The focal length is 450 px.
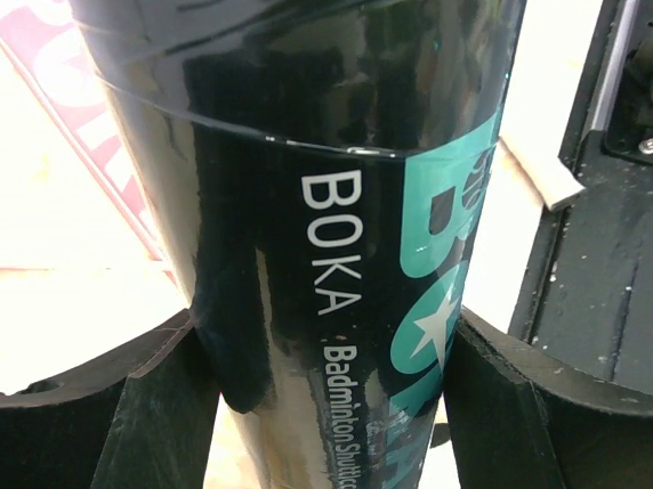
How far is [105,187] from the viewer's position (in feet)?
1.331

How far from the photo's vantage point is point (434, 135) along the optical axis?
6.2 centimetres

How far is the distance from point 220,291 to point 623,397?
0.226 feet

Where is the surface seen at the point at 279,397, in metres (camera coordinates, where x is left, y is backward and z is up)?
(0.010, -0.098, -0.034)

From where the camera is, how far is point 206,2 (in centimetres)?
5.0

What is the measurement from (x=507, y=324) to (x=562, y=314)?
4.4cm

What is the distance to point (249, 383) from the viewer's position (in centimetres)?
9.9

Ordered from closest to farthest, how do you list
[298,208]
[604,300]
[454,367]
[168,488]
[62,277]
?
[298,208] < [168,488] < [454,367] < [604,300] < [62,277]

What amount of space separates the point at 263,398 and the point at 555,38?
0.483 metres

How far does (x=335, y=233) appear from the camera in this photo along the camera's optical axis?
68mm

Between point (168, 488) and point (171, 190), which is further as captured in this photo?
point (168, 488)

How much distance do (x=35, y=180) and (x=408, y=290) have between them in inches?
17.98

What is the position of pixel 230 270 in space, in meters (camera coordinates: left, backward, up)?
(0.016, -0.076, -0.004)

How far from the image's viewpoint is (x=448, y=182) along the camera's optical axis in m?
0.068

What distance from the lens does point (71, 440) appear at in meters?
0.060

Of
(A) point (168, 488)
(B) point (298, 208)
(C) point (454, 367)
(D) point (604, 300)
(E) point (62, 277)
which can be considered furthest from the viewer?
(E) point (62, 277)

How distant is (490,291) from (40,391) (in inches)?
13.60

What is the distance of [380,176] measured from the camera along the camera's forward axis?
0.062 metres

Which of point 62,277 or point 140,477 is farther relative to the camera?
point 62,277

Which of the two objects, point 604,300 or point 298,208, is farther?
point 604,300

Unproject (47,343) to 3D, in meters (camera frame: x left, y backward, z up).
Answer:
(0.235, -0.372, -0.084)

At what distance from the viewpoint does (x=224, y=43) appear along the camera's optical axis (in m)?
0.052

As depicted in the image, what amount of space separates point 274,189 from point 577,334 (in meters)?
0.360
